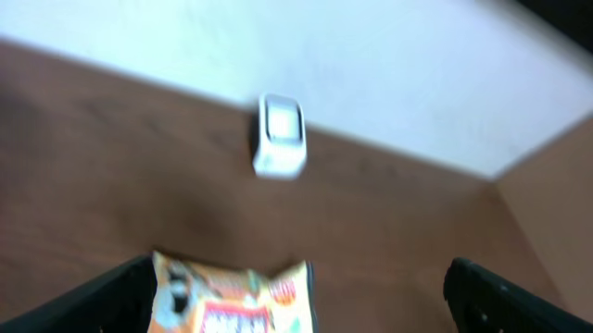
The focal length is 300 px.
depth separation point column 201, row 316 to the scanner @ column 280, row 134 = 0.172m
camera range to the bag @ column 233, row 296 = 0.372m
which farther point column 420, row 141 vs point column 181, row 128 = point column 420, row 141
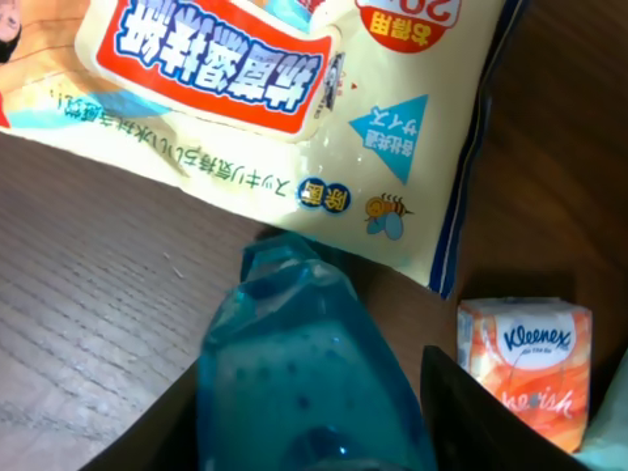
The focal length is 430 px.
depth separation the teal pouch @ column 288, row 326 to point column 228, row 29 = 0.076m
camera range to point column 453, row 321 = 0.203m
which farther point column 264, row 448 vs point column 421, row 101 = point column 421, row 101
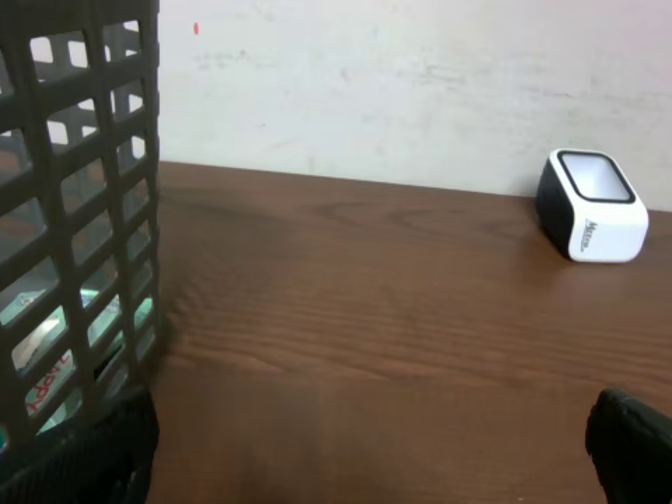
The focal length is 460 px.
depth separation the basket wall @ column 45, row 210 to point column 142, row 310 = 0.122m
camera range to point column 577, row 203 = 0.442m
which farther point column 370, row 261 vs point column 311, row 317 = point column 370, row 261
